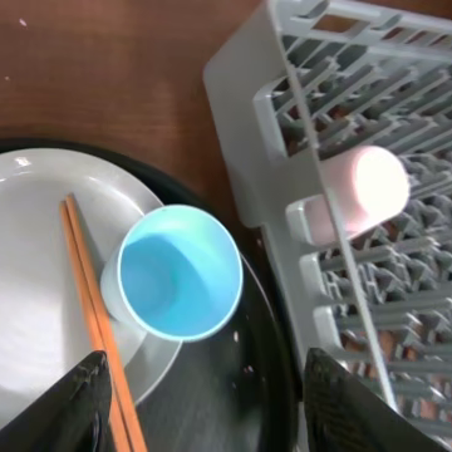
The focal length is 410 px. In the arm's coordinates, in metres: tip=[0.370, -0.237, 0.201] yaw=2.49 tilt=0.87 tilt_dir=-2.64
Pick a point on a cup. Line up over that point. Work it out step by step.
Cup: pixel (172, 275)
Going straight down, the gripper lands at: (75, 362)
Error right in the image ~ 0.053 m
Error up in the image ~ 0.056 m
Image right, in the arm's axes = (cos(yaw), sin(yaw)) = (cos(2.49), sin(2.49)) = (-0.795, 0.606)
Image up, in the arm's axes = (-sin(yaw), cos(yaw)) = (-0.606, -0.795)
Move = error right * image right + error up * image up = 0.053 * (-0.795, 0.606) + 0.056 * (-0.606, -0.795) = (-0.076, -0.012) m
New position = tip + move = (0.370, -0.237) + (-0.076, -0.012) = (0.294, -0.249) m
Distance to move = sqrt((-0.076)**2 + (-0.012)**2) = 0.077 m
Lined up before the move (within 0.02 m)? 0.077 >= 0.02, so no
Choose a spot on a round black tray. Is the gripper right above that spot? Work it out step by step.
Round black tray: pixel (219, 407)
Going straight down, the gripper lands at: (75, 362)
Error right in the image ~ 0.110 m
Error up in the image ~ -0.033 m
Image right, in the arm's axes = (cos(yaw), sin(yaw)) = (cos(2.49), sin(2.49)) = (-0.795, 0.606)
Image up, in the arm's axes = (-sin(yaw), cos(yaw)) = (-0.606, -0.795)
Move = error right * image right + error up * image up = 0.110 * (-0.795, 0.606) + (-0.033) * (-0.606, -0.795) = (-0.067, 0.093) m
New position = tip + move = (0.370, -0.237) + (-0.067, 0.093) = (0.303, -0.144) m
Distance to move = sqrt((-0.067)**2 + 0.093**2) = 0.115 m
Lined up (within 0.02 m)? 0.115 >= 0.02, so no
